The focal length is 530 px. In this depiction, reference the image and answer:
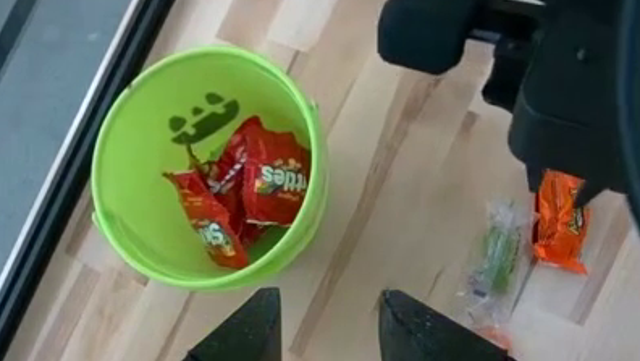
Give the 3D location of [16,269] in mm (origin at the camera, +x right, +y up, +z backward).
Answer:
(-263, -77, -430)

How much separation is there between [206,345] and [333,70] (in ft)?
1.217

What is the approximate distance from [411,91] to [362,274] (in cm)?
14.4

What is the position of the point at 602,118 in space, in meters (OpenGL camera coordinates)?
(0.082, 0.017, -0.159)

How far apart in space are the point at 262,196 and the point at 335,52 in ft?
0.488

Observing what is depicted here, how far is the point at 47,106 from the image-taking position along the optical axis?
1.484 meters

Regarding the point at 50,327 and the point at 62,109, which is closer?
the point at 50,327

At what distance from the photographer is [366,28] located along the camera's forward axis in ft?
1.412

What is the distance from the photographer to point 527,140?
17.4 centimetres

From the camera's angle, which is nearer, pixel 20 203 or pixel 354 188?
pixel 354 188

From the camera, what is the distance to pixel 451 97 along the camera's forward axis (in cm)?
40.6

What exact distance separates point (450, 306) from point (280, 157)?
161 mm

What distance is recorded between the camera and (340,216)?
1.325 feet

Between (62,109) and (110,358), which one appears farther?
(62,109)

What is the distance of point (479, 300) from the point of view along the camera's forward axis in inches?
14.57

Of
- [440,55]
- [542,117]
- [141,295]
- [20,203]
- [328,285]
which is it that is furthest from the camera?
[20,203]

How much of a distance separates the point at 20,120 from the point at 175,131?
1.363 metres

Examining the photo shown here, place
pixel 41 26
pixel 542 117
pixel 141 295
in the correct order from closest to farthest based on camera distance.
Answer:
pixel 542 117 < pixel 141 295 < pixel 41 26

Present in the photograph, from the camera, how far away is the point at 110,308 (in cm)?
42.5

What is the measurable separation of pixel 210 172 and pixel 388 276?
15.0cm

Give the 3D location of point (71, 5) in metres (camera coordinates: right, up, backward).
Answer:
(-0.736, 0.516, -1.535)

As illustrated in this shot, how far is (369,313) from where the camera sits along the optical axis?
385 millimetres

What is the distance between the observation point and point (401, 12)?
0.227 meters
